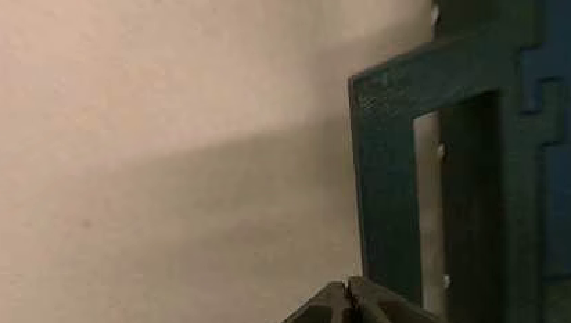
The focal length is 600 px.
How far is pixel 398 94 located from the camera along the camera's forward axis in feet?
0.528

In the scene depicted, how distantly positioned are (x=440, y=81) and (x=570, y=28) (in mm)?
35

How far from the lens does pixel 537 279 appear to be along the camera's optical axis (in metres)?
0.164

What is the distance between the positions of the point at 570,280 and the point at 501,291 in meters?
0.019

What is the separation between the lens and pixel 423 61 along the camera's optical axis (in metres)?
0.159

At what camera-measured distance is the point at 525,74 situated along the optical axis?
156 mm

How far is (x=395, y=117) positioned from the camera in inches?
6.38

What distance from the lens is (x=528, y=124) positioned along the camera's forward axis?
0.157m

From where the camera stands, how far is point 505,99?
0.516ft

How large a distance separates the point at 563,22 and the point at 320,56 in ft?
0.314

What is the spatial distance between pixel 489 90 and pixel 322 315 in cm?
8.6

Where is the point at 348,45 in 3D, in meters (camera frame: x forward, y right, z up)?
(0.228, 0.024, 0.043)

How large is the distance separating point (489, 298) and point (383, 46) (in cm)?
10.1

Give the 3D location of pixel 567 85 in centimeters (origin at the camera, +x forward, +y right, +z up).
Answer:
(15.5, 7.4, 2.0)

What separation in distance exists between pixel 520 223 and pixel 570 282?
23 mm

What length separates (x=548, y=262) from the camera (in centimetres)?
16.3

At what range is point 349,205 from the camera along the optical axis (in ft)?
0.777

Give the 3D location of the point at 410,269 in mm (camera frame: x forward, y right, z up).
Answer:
(168, 36, -31)
